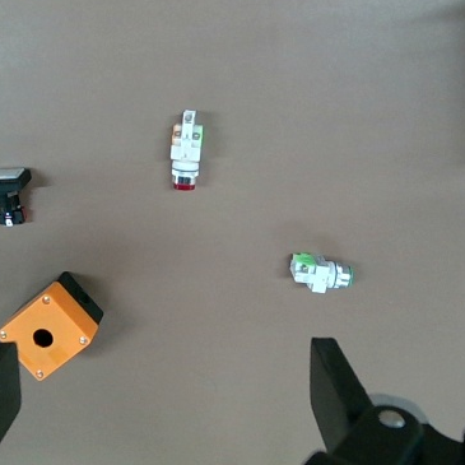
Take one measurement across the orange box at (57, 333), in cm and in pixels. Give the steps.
Actual size ≈ 7.3 cm
Edges: (30, 302), (75, 354)
Size in the image = sqrt((75 - 30)^2 + (354 - 302)^2) = 69 px
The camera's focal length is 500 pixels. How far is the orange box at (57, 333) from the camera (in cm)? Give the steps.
Depth = focal length * actual size / size in the image = 500 * 7.3 / 69 = 52.9 cm
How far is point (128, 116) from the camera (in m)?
0.534
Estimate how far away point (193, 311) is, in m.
0.573
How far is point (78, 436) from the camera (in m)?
0.611
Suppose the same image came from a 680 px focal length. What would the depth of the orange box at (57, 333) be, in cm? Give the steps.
Depth = focal length * actual size / size in the image = 680 * 7.3 / 69 = 71.9 cm
